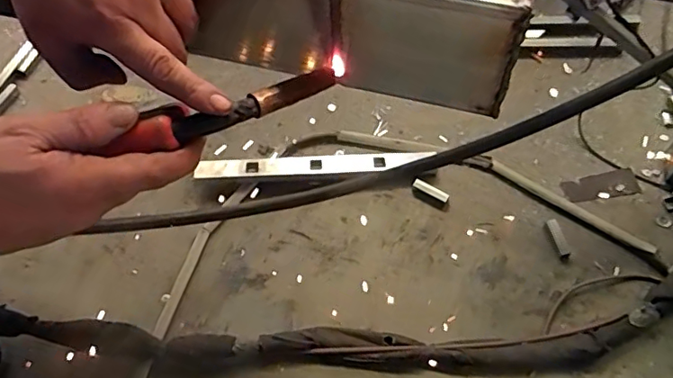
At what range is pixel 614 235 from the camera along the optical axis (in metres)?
1.064

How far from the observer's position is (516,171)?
3.728ft

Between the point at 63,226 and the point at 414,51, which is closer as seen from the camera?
the point at 63,226

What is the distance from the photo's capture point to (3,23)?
4.601 ft

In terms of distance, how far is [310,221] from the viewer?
1.101m

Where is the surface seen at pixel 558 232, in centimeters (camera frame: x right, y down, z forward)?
(44.6, 8.8, 107.3)

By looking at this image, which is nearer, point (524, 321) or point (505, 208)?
point (524, 321)

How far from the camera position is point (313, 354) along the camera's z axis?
3.186 feet

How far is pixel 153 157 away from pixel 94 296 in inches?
32.87

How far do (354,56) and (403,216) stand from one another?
75.9 cm

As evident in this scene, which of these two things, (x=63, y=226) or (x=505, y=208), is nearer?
(x=63, y=226)

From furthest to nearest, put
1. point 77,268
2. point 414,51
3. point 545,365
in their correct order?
1. point 77,268
2. point 545,365
3. point 414,51

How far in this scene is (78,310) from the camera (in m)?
1.028

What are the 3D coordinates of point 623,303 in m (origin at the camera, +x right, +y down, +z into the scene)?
(0.535, 0.214, 0.996)

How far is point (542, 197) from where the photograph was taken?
1110 millimetres

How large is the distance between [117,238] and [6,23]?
0.737 metres

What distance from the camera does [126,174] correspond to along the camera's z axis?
1.043 ft

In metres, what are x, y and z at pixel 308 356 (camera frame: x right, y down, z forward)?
(-0.052, 0.306, 0.973)

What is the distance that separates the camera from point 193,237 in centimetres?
109.9

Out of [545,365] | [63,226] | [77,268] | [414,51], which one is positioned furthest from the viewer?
[77,268]

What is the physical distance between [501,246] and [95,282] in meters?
0.815

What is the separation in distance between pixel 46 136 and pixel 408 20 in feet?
0.747

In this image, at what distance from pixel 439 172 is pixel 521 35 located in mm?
835
